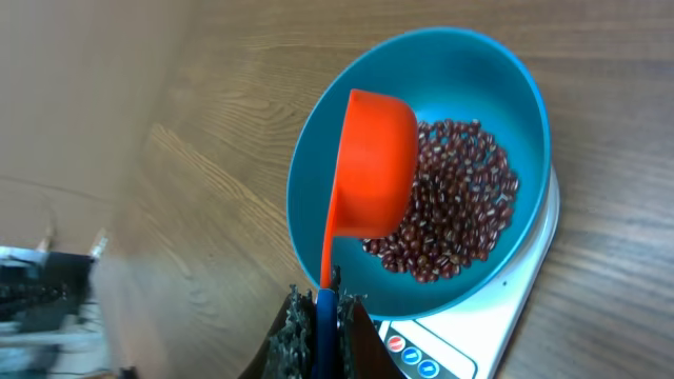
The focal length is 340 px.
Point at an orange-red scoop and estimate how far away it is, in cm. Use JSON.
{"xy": [377, 142], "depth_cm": 13.8}
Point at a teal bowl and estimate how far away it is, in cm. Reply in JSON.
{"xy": [443, 67], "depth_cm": 21.7}
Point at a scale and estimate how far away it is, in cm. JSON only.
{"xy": [436, 351], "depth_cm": 23.1}
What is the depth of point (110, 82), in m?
0.773
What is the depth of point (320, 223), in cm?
25.5
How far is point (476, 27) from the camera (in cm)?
30.1
